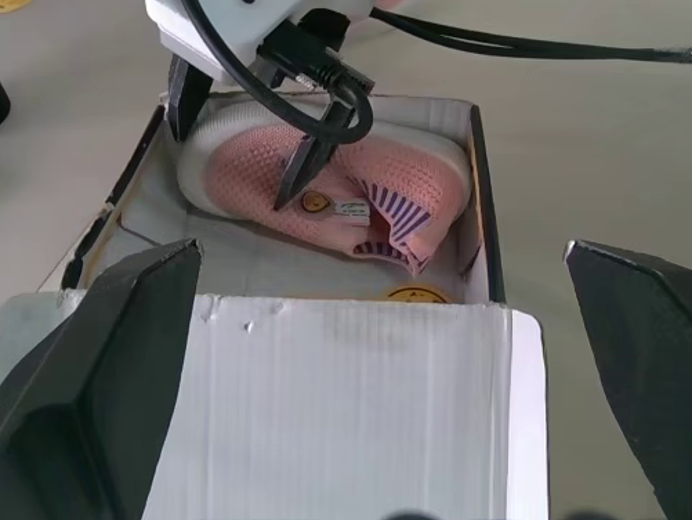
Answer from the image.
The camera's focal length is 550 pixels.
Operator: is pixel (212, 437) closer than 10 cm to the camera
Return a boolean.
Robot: False
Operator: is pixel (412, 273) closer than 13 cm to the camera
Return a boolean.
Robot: False
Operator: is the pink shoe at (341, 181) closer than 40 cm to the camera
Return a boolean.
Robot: True
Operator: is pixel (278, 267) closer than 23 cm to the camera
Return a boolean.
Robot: False
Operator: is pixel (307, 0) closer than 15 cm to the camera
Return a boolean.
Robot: False
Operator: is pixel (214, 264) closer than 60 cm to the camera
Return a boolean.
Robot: True
